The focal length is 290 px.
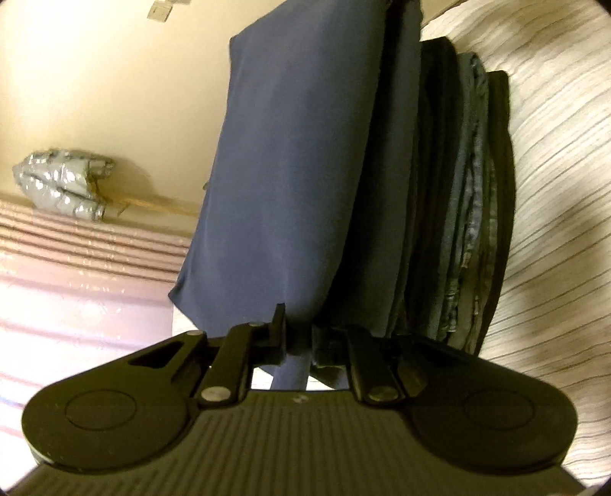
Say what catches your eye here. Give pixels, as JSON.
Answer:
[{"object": "cream striped bedspread", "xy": [554, 160]}, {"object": "folded navy blue garment", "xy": [290, 160]}]

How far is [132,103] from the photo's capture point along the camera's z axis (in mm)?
990

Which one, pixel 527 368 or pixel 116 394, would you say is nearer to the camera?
pixel 116 394

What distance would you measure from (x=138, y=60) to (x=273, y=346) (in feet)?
4.19

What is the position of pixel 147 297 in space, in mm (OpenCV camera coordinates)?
(-848, 267, 1342)

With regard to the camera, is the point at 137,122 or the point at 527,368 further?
the point at 137,122

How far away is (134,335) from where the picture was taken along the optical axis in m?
1.27

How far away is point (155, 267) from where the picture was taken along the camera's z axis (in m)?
1.38

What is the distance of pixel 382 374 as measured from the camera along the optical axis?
0.07 m

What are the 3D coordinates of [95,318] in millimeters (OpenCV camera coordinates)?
(-1094, 373, 1149)

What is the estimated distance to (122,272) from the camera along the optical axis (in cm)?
127.1

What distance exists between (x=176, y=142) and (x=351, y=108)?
1.36 meters

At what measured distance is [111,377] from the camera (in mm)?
59

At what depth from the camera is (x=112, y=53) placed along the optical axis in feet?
2.50

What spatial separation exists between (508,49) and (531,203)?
0.20 metres

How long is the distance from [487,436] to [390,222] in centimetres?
10.6

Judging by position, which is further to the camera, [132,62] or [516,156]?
[132,62]

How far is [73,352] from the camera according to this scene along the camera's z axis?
1.05m
